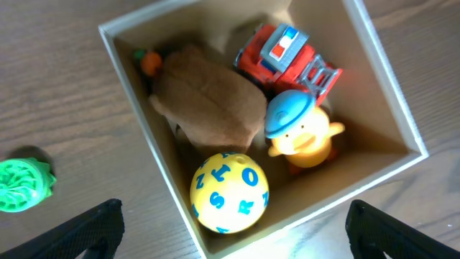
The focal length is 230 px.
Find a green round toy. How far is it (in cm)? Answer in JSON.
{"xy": [27, 180], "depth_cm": 22.7}
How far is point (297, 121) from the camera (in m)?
0.180
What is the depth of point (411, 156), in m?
0.181
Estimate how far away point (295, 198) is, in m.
0.208
